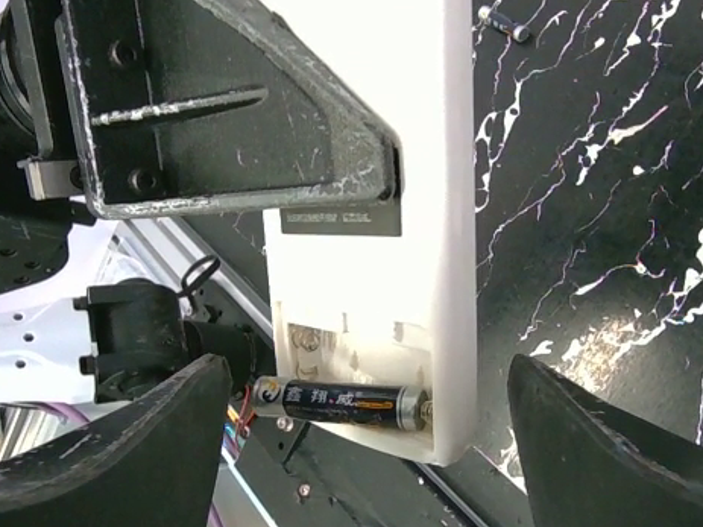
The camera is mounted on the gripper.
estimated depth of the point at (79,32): 14.3 cm.
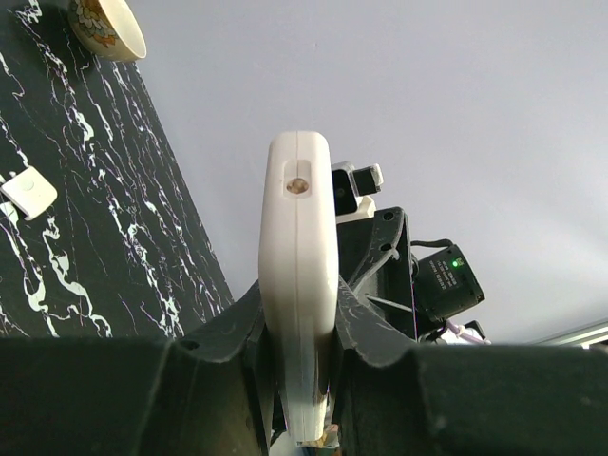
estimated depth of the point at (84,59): 50.4 cm.
